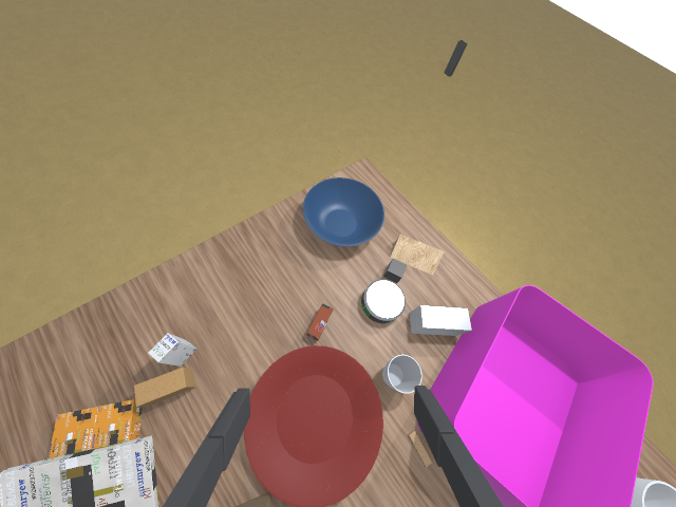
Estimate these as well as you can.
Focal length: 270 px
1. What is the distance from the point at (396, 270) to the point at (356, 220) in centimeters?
16.0
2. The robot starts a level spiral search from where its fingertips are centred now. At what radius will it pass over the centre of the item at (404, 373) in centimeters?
15.5
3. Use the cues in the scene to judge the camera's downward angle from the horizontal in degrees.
63
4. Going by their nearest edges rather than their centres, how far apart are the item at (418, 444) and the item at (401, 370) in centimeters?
7.0
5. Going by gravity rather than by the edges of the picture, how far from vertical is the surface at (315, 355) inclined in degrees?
63
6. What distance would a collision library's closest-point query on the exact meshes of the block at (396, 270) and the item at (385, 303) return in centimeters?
1.7
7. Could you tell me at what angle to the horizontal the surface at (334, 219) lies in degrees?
0
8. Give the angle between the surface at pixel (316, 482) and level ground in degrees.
26
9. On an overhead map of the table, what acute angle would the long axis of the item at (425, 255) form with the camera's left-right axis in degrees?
21
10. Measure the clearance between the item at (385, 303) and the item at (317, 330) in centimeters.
6.2
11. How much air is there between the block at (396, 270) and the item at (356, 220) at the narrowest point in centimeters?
6.2
